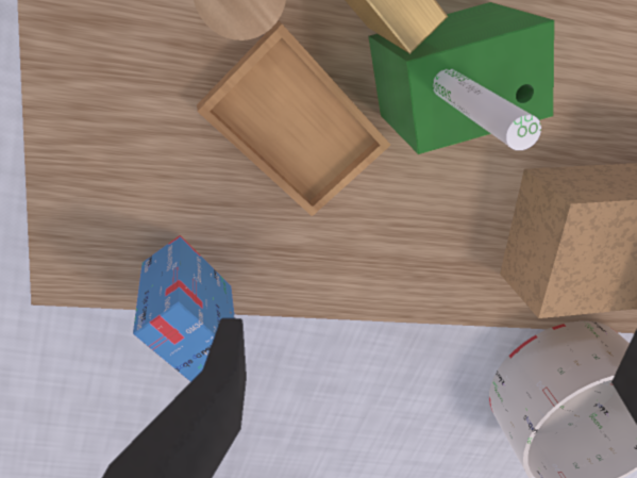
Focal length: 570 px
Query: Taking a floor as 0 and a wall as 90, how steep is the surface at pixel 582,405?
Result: 0°
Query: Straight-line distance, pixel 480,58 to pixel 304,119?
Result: 9.7 cm
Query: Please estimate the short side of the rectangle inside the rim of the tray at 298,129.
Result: 5.1 cm
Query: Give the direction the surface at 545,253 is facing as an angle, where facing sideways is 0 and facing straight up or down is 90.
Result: 0°
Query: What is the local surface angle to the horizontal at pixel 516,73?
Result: 0°
